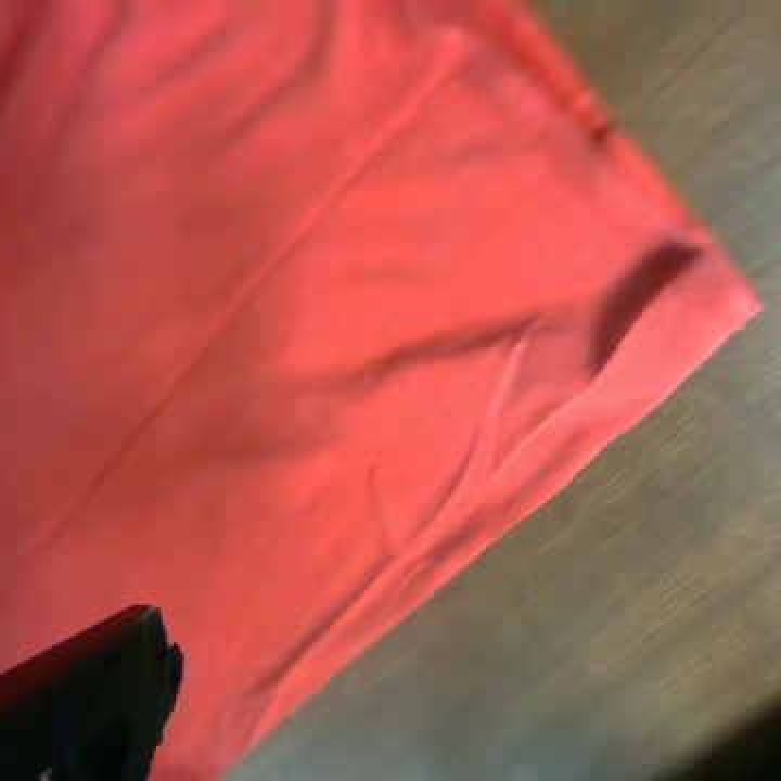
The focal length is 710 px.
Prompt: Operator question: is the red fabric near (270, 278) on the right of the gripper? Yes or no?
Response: No

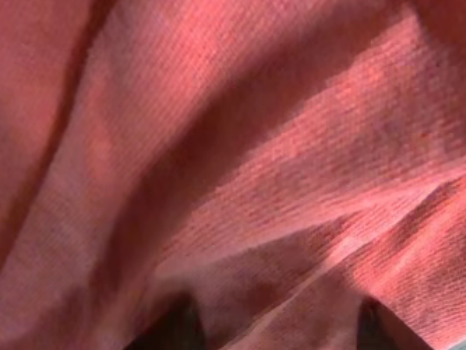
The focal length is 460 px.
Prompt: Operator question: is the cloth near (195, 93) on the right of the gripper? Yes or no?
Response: No

